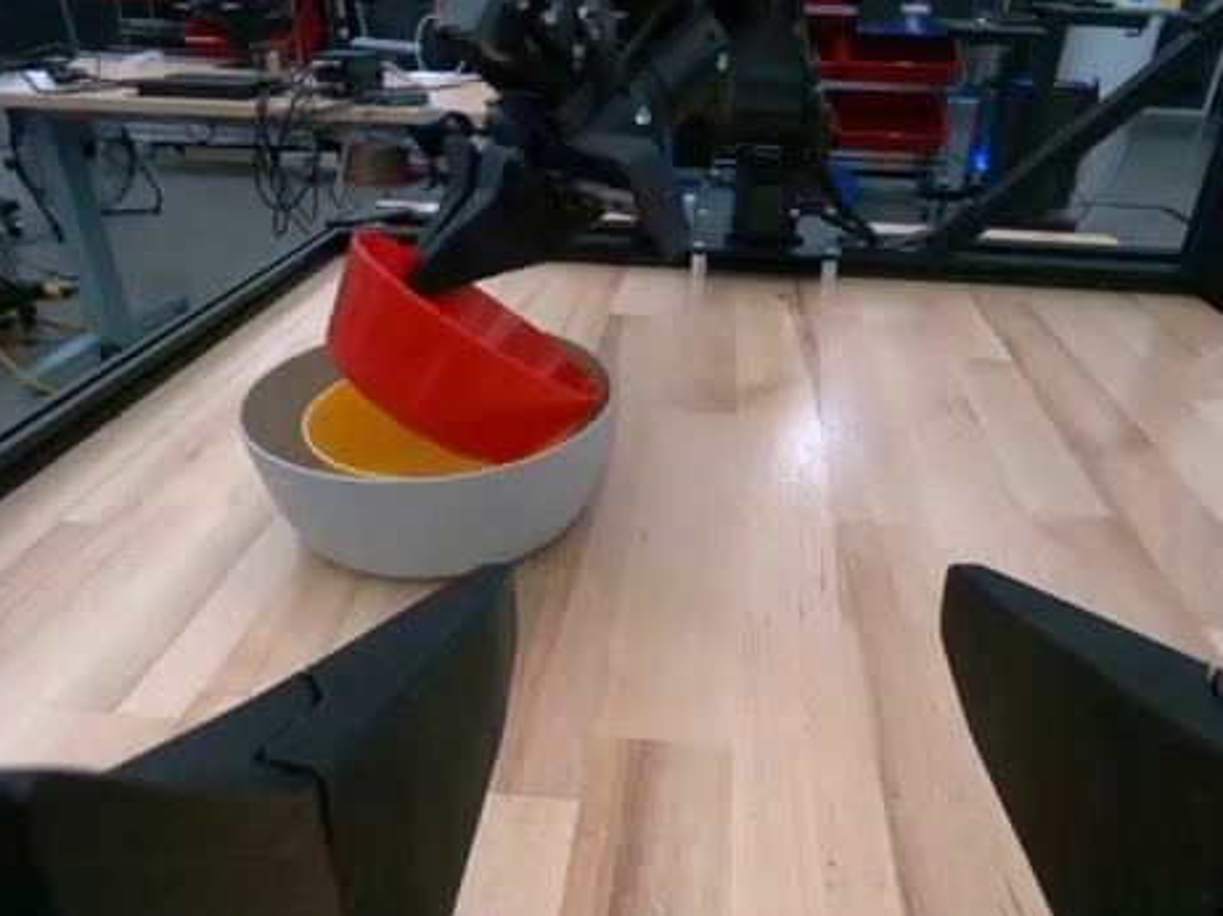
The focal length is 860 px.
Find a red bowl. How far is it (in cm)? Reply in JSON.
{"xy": [461, 350], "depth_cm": 32.1}
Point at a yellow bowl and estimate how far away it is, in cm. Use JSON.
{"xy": [371, 438], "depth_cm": 36.9}
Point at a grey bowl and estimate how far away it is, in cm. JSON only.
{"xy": [427, 496], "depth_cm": 31.4}
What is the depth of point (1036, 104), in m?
3.34
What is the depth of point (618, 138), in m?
0.36
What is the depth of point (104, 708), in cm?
28.3
